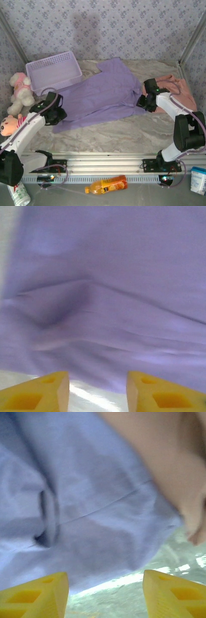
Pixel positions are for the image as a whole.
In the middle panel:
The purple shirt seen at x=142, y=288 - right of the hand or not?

yep

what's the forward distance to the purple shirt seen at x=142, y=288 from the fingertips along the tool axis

0.108 m

